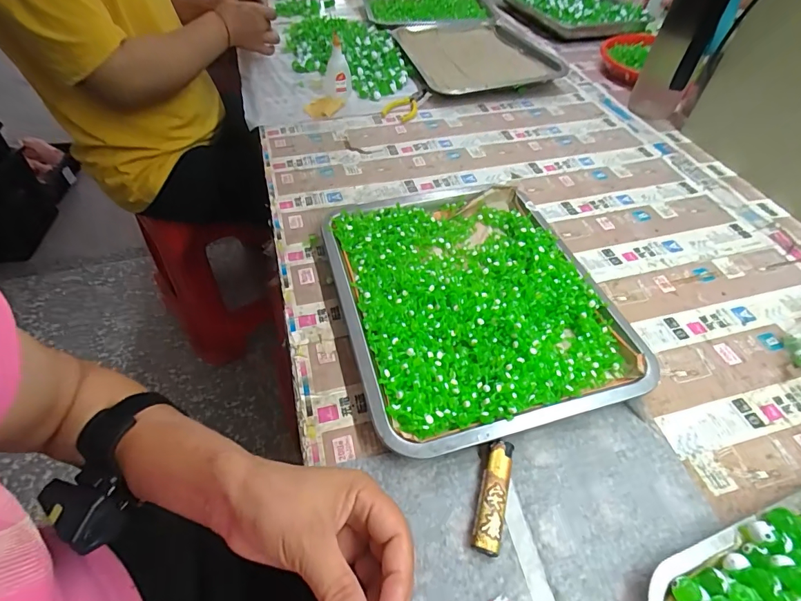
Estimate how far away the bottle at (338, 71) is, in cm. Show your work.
Endpoints: (336, 33), (336, 98)
True size ~ 12.1 cm
Apparent size = 98 - 33 = 65 px
Focal length ~ 420 px
Depth = focal length * true size / apparent size = 420 * 12.1 / 65 = 78.2 cm
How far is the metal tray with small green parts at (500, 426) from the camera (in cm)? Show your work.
Endpoints: (371, 422), (649, 348)
True size ~ 30.5 cm
Apparent size = sqrt((649 - 371)**2 + (422 - 348)**2) = 288 px
Depth = focal length * true size / apparent size = 420 * 30.5 / 288 = 44.5 cm
